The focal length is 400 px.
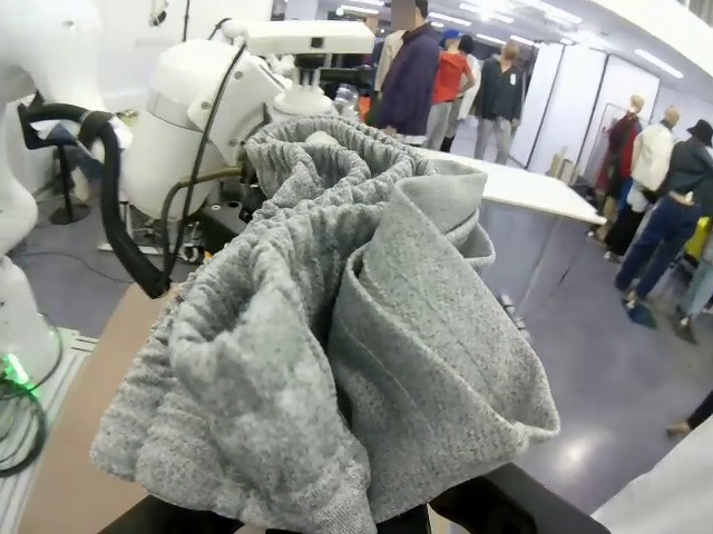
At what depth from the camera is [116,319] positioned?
694 millimetres

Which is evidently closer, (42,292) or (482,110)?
(42,292)

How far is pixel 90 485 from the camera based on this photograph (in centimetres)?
41.5

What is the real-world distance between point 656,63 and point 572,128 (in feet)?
5.298

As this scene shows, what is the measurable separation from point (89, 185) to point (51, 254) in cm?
72.4

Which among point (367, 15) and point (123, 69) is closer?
point (123, 69)

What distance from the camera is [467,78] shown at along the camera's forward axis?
3454 millimetres

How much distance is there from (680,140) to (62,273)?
4.667 metres

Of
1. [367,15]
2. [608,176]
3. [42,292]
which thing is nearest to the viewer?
[42,292]

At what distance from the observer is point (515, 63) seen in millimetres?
3605

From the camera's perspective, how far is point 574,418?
1.702 m

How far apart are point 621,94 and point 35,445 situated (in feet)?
18.271

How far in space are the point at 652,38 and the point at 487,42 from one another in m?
2.647

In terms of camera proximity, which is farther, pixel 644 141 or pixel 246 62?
pixel 644 141

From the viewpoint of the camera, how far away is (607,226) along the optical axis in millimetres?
3553

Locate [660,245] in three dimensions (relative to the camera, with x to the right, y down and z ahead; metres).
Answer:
(2.316, -0.262, 2.463)

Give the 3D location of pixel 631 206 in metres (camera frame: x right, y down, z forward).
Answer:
(2.486, -0.664, 3.030)

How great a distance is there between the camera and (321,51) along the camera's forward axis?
21.7 centimetres

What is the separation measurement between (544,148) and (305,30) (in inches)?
221.00

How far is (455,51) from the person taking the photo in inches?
127.16

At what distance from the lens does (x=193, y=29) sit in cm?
266.7

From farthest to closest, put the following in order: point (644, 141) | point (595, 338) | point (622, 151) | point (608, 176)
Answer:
1. point (608, 176)
2. point (622, 151)
3. point (644, 141)
4. point (595, 338)

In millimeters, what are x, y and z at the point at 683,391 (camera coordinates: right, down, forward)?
(2082, 712, 1894)
